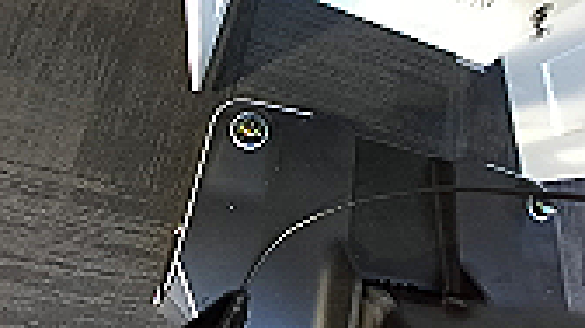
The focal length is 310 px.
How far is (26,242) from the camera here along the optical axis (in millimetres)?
573

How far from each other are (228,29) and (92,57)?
1.003ft

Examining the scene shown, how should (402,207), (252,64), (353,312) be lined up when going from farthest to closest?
(252,64), (402,207), (353,312)

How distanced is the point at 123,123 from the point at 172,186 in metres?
0.17

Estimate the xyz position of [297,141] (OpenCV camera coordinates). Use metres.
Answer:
(0.014, -0.047, 0.471)

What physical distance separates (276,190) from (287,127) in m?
0.10

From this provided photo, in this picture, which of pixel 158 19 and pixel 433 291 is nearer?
pixel 433 291

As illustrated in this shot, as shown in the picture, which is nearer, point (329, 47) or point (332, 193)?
point (332, 193)

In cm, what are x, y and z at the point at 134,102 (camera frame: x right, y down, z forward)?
(-33.1, -14.9, 66.9)

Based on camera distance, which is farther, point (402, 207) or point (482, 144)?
point (482, 144)

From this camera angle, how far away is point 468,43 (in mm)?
840

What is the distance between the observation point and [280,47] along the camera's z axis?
0.79 metres

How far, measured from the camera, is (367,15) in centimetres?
84.6

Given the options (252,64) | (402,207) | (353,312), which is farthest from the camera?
(252,64)

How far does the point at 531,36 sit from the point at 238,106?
0.78 metres

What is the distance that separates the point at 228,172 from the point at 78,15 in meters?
0.55

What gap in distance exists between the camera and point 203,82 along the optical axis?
72.1 cm

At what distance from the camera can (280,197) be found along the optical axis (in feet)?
1.43

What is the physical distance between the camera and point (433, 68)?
3.025 feet

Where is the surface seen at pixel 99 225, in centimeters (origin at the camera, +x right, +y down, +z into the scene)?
(-37.2, 10.3, 61.2)

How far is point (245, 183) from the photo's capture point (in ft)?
1.40

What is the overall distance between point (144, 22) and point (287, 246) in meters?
0.61

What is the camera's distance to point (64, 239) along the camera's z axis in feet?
1.94
